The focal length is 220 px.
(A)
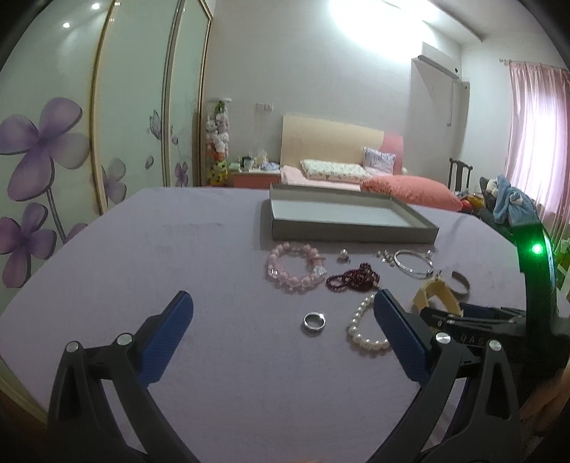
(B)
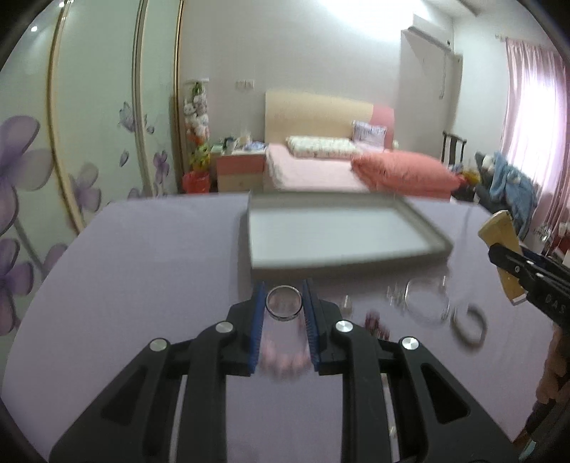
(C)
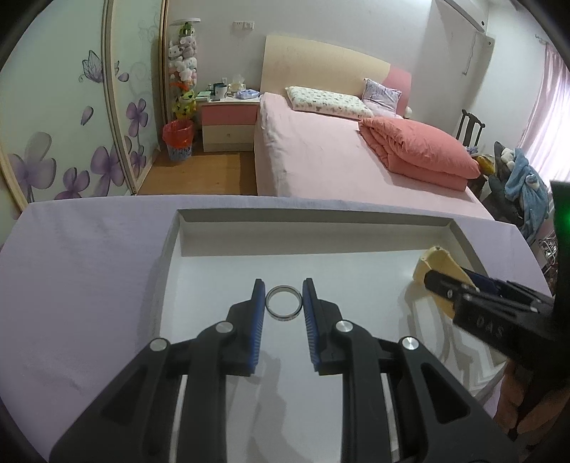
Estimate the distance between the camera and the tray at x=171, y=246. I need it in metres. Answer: 0.15 meters
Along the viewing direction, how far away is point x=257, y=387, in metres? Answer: 0.12 meters
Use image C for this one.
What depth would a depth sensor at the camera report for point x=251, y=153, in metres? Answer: 1.70 meters
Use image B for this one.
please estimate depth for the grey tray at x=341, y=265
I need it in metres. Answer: 0.25 meters
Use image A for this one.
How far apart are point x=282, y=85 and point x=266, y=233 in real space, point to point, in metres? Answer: 2.18 meters
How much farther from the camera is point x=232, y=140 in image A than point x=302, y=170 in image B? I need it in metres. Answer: 0.60 meters
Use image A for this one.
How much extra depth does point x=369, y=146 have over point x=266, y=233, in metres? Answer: 1.84 meters
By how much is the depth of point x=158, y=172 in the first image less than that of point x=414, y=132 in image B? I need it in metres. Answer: 0.94 meters
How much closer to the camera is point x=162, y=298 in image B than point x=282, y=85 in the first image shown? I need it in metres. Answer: 1.68 meters
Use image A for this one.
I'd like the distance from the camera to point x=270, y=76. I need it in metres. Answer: 1.85 meters
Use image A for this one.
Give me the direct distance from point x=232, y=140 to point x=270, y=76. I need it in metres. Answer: 0.81 meters
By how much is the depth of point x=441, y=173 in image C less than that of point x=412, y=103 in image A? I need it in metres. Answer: 1.08 meters
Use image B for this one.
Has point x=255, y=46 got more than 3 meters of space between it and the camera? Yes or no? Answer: no
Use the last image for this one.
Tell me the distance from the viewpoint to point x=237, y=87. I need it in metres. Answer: 1.46 meters
